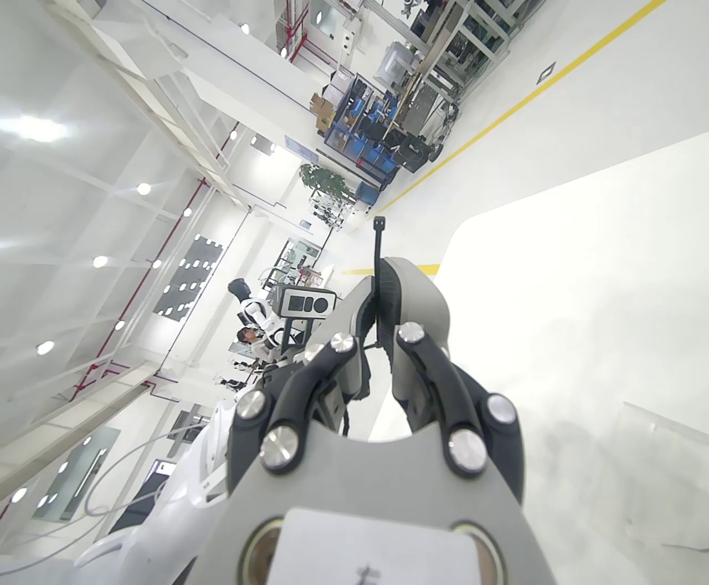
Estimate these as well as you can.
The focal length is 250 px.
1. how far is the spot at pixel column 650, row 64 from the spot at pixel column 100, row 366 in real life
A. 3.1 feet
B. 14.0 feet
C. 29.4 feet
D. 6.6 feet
C. 29.4 feet
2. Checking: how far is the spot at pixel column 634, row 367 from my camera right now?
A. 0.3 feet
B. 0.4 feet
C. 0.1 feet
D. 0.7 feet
D. 0.7 feet
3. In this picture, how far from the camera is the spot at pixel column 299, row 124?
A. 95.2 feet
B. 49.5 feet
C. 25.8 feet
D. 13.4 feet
D. 13.4 feet
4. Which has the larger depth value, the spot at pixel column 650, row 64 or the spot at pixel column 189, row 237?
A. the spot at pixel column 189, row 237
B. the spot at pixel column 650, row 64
A. the spot at pixel column 189, row 237
